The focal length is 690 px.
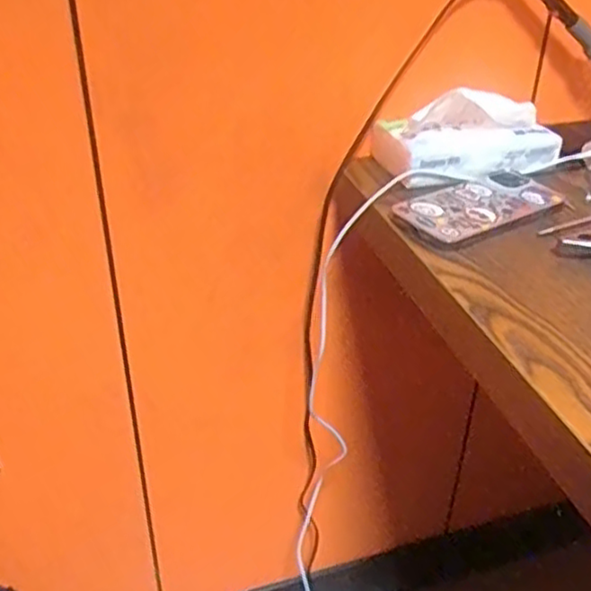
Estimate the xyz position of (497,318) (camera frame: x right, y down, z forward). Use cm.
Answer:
(12.8, 1.4, 43.2)

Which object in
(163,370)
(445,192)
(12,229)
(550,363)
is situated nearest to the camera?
(550,363)

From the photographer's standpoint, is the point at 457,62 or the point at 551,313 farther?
the point at 457,62

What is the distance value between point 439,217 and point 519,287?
87 millimetres

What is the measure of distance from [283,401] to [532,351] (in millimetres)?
480

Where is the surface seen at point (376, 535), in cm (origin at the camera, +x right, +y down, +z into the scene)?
(11.5, 33.7, 97.4)

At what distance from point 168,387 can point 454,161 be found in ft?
1.438

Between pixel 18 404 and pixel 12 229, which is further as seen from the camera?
pixel 18 404

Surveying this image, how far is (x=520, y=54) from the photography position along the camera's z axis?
60.5 cm

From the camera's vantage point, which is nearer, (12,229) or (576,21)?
(12,229)

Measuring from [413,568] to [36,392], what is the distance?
615mm

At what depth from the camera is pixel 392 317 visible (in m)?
0.731

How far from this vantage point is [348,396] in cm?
79.2

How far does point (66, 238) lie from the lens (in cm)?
54.5

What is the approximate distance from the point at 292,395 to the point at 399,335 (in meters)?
0.172

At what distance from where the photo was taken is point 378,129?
1.921ft

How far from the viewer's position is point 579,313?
441 mm

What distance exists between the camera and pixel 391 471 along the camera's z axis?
35.15 inches

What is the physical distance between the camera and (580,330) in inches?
16.72

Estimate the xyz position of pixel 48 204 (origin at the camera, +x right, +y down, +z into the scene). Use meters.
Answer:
(-0.172, -0.064, 0.483)

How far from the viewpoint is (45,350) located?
26.52 inches

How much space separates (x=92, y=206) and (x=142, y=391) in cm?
32.8

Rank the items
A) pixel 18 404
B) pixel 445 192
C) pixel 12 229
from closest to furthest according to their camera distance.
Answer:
pixel 12 229, pixel 445 192, pixel 18 404
